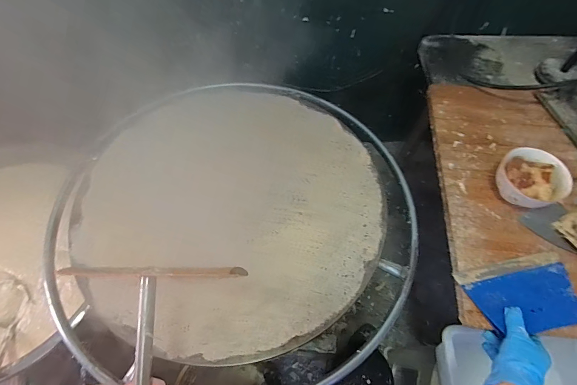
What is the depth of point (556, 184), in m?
0.581
